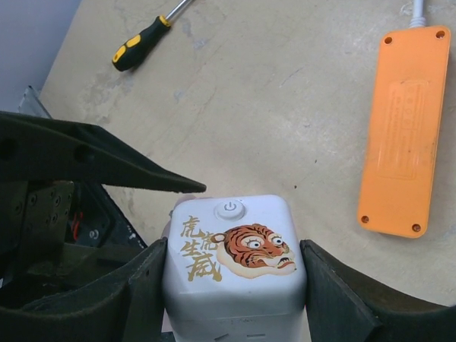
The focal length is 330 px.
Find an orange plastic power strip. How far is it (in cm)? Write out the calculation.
Position in the image: (415, 49)
Edge pixels: (390, 233), (416, 28)
Size in the image = sqrt((416 - 390)**2 + (233 - 28)**2) = 207 px
Real size ~ 15.8 cm
Depth = focal length * real size / size in the image = 330 * 15.8 / 207 = 25.2 cm
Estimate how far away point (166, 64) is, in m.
0.446
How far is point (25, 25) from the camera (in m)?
0.577
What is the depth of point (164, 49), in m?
0.450
